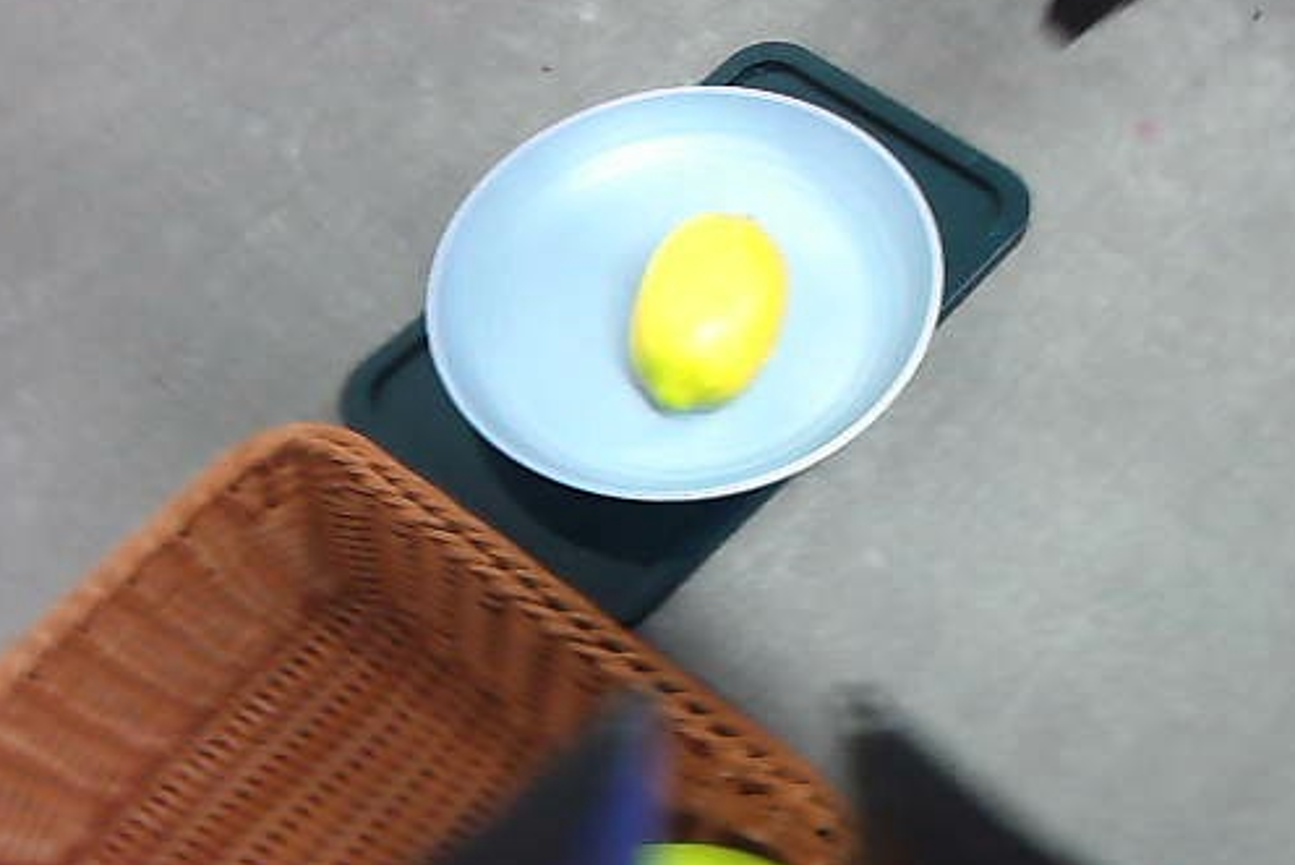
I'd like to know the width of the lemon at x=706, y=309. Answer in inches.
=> 2.2 inches
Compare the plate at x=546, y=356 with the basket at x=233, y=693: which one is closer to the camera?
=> the basket
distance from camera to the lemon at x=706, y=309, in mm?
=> 426 millimeters
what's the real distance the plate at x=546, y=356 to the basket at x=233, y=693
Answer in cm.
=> 17.1 centimeters
